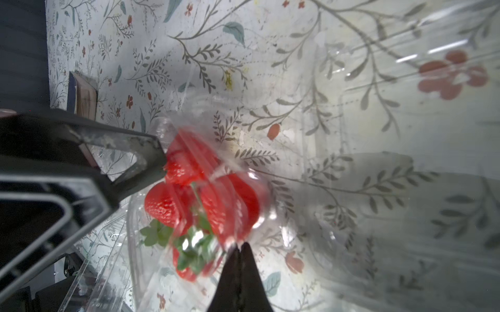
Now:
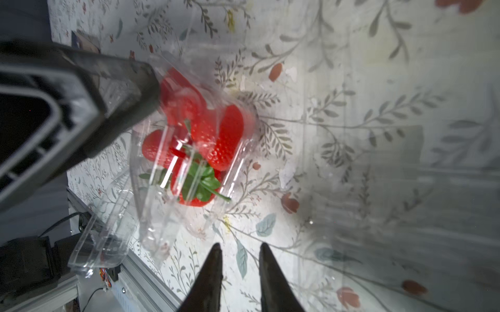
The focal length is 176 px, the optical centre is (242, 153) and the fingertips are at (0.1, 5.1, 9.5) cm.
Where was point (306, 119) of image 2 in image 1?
[306, 179]
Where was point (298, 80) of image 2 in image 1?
[296, 141]
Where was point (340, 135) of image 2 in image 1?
[341, 198]
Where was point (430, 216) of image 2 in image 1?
[438, 289]
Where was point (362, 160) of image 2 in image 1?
[365, 225]
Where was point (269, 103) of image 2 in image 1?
[268, 160]
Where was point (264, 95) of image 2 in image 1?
[264, 152]
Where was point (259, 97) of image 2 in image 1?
[258, 153]
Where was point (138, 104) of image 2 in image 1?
[143, 173]
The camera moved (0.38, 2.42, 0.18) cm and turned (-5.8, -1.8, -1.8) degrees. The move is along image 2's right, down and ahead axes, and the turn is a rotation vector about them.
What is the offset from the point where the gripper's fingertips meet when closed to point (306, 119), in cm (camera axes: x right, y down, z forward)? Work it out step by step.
Same point in image 1: (306, 179)
Lens distortion: small
With the camera's turn undone = (306, 179) rotated by (5.8, 1.8, 1.8) degrees = (311, 163)
Parallax in y = 163 - 119 = 44 px
Pixels from centre = 163 - 153 = 10 px
Depth = (focal length · move down - pixels from centre · move ahead) / parallax = (176 · 2.42 - 10 · 0.18) / 44 = (425.92 - 1.8) / 44 = 424.12 / 44 = 9.6 cm
Right of the camera ≈ 3.5 cm
Down from the camera ≈ -1.7 cm
Offset = (right, down, depth) - fingertips = (3.5, -1.7, 9.6) - (0.1, 5.1, 9.5) = (3.4, -6.8, 0.1) cm
Between the fingers? no
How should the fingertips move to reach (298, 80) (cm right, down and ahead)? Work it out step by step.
Same point in image 1: (296, 141)
Lens distortion: small, but non-square pixels can throw off triangulation
Depth ≈ 10.5 cm
Right of the camera ≈ 3.3 cm
Down from the camera ≈ -4.0 cm
Offset = (right, down, depth) - fingertips = (3.3, -4.0, 10.5) - (0.1, 5.1, 9.5) = (3.2, -9.1, 1.0) cm
Between the fingers? no
